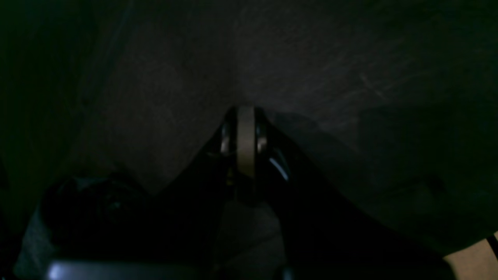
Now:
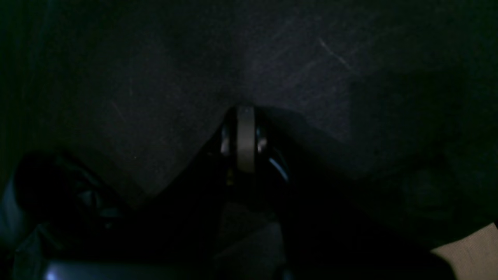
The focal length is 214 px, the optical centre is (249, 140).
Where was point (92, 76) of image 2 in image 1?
[154, 84]
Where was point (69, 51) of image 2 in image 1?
[137, 60]
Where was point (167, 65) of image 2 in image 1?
[227, 81]
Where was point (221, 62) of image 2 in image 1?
[276, 83]
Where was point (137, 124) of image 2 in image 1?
[189, 128]
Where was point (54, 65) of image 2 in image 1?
[120, 71]
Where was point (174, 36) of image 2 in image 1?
[237, 58]
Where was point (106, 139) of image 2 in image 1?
[156, 138]
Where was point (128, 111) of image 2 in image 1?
[183, 116]
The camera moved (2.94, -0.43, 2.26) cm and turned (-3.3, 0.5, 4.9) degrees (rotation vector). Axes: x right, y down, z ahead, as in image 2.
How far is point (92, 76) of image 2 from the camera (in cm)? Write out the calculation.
In image 1: (154, 84)
Lens distortion: small
Without the rotation = (154, 84) rotated by (3.3, -0.5, -4.9) degrees = (145, 79)
Disparity in x = 145 - 92 = 53 px
Pixels from centre = 145 - 249 = -104 px
Depth = (focal length * move right - pixels from centre * move ahead) / disparity = (214 * 2.94 - (-104) * 2.26) / 53 = (629.16 - (-235.04)) / 53 = 864.2 / 53 = 16.3 cm
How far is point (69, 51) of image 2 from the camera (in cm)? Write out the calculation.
In image 1: (137, 60)
Lens distortion: small
Without the rotation = (137, 60) rotated by (3.3, -0.5, -4.9) degrees = (125, 56)
Disparity in x = 125 - 69 = 56 px
Pixels from centre = 125 - 249 = -124 px
Depth = (focal length * move right - pixels from centre * move ahead) / disparity = (214 * 2.94 - (-124) * 2.26) / 56 = (629.16 - (-280.24)) / 56 = 909.4 / 56 = 16.2 cm
